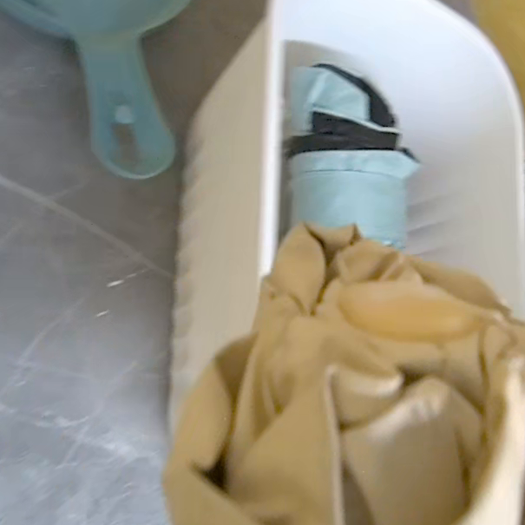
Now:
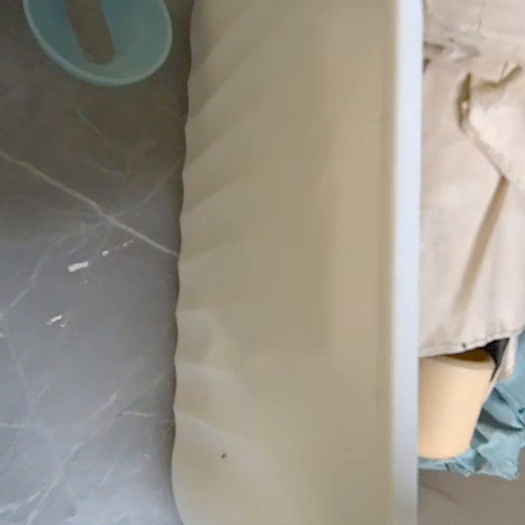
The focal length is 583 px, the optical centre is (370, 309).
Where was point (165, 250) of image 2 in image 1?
[167, 274]
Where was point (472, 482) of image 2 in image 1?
hidden
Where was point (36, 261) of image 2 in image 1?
[91, 279]
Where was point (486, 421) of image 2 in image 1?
hidden
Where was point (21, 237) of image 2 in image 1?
[83, 265]
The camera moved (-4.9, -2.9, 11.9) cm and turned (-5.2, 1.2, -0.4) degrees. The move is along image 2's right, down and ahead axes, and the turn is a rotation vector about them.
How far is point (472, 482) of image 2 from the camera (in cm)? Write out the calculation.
In image 1: hidden, so can't triangulate
Depth by eye ≈ 25.0 cm
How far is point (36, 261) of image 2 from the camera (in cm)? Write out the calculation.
In image 1: (91, 279)
Lens distortion: small
Corrected for the turn = (91, 279) rotated by (5.2, -1.2, 0.4) degrees = (74, 223)
Shift in x = 74 − 36 = 38 px
Pixels from centre = 74 − 370 = -296 px
Depth = (focal length × move right − pixels from centre × move ahead) / shift = (583 × (-4.9) − (-296) × 11.9) / 38 = (-2856.7 − (-3522.4)) / 38 = 665.7 / 38 = 17.5 cm
